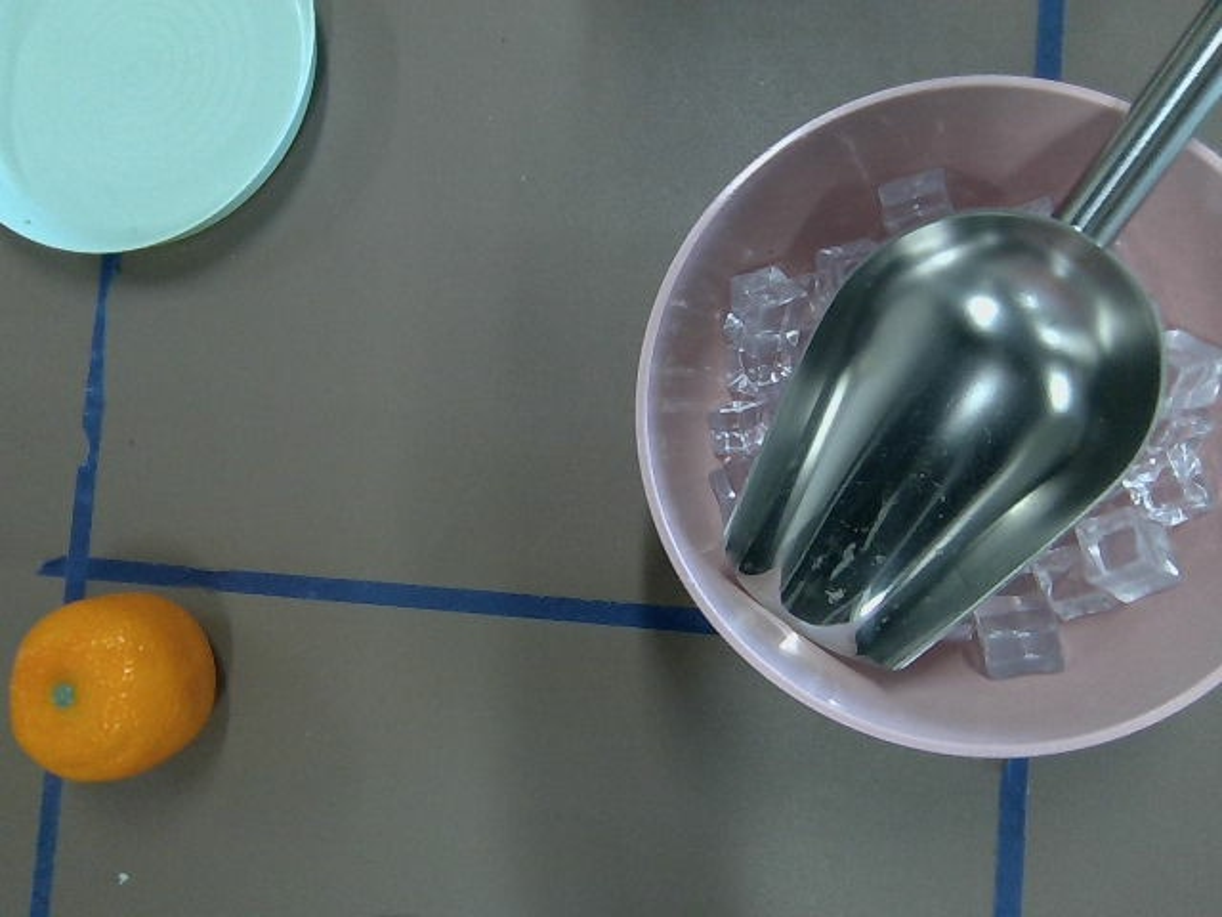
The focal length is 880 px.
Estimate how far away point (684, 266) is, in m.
0.275
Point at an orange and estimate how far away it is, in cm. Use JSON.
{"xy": [111, 688], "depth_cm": 33.4}
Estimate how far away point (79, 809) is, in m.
0.387
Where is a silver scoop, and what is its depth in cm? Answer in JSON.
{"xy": [974, 392], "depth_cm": 26.7}
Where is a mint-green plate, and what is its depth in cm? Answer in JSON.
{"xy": [149, 113], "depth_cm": 40.3}
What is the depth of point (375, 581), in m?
0.377
